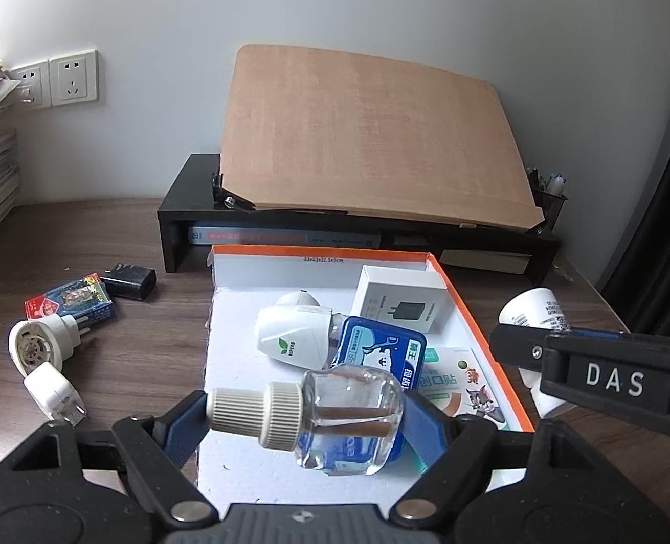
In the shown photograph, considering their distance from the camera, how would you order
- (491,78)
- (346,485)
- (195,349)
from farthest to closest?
(491,78), (195,349), (346,485)

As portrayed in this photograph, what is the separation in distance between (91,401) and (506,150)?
559 millimetres

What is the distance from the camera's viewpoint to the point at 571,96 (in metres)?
0.55

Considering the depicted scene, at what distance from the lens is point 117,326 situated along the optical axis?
315 mm

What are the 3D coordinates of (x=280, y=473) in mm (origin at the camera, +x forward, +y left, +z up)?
(226, 35, -134)

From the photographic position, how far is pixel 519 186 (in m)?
0.46

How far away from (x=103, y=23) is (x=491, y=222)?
1.938 feet

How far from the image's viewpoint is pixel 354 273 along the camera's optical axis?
39.8 centimetres

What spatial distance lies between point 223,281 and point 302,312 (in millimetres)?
128

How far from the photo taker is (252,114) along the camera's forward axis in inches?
16.18

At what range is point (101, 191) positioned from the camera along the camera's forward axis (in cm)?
53.4

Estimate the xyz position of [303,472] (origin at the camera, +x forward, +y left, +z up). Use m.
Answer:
(0.229, 0.019, -0.134)

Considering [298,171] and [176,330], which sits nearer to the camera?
[176,330]

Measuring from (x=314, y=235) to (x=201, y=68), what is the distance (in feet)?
0.97

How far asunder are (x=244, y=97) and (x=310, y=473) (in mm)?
406

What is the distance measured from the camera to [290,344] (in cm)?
28.3

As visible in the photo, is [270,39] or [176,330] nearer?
[176,330]

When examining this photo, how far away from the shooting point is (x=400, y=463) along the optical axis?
0.24 meters

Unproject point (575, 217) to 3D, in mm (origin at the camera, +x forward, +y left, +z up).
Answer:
(698, -517, 129)

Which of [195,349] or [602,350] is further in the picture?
[195,349]

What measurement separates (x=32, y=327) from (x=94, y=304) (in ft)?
0.26

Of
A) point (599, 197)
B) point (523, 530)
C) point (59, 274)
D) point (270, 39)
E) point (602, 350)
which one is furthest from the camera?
point (599, 197)

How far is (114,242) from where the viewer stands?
17.03 inches
